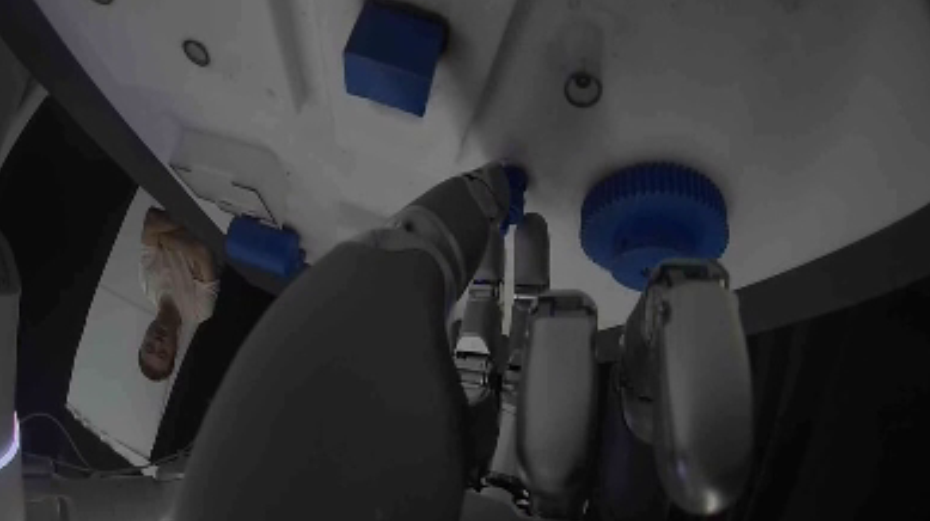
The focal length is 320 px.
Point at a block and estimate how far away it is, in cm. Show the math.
Location: (390, 56)
Edges: (378, 102), (406, 8)
Size in pixels = √((406 − 378)² + (102 − 8)²) = 98 px
Real size ≈ 2.2 cm
Distance = focal length × real size ÷ size in pixels = 320 × 2.2 ÷ 98 = 7.2 cm
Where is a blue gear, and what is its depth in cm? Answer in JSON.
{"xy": [639, 218], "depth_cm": 9.6}
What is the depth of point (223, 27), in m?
0.083
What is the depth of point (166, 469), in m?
0.416
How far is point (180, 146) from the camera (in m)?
0.155
